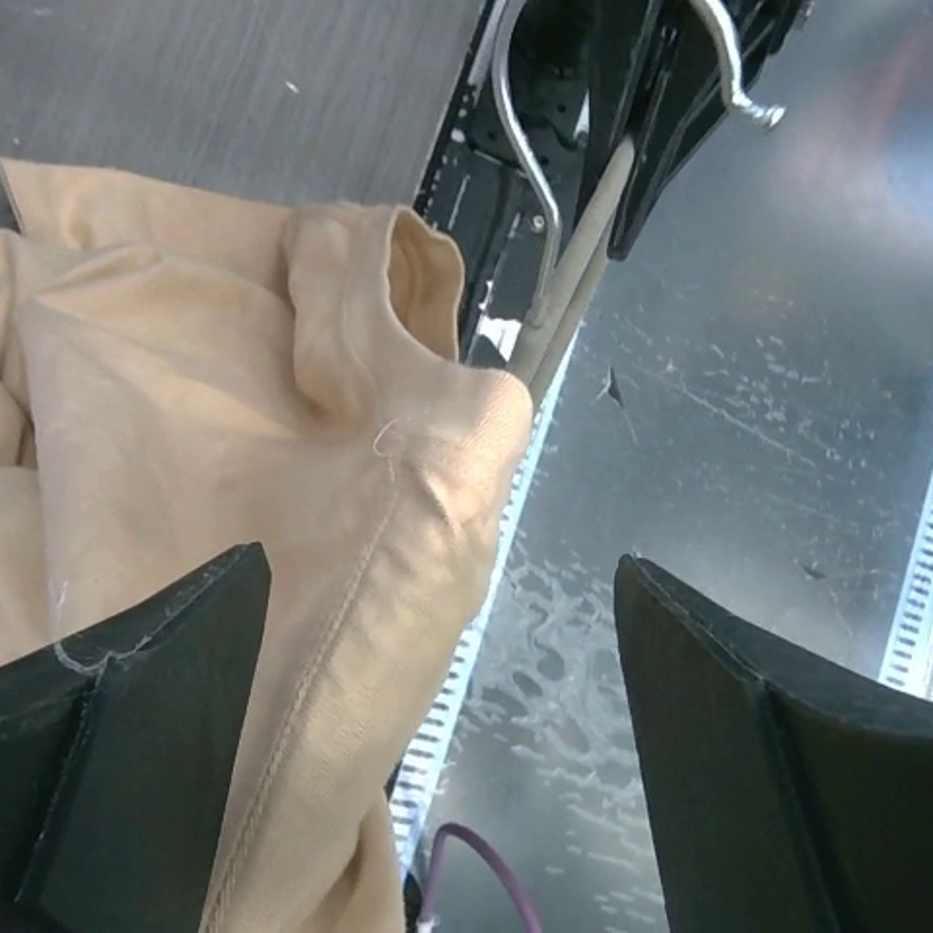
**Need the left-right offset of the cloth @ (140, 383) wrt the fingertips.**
About 126 millimeters left.

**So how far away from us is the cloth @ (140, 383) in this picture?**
313 millimeters.

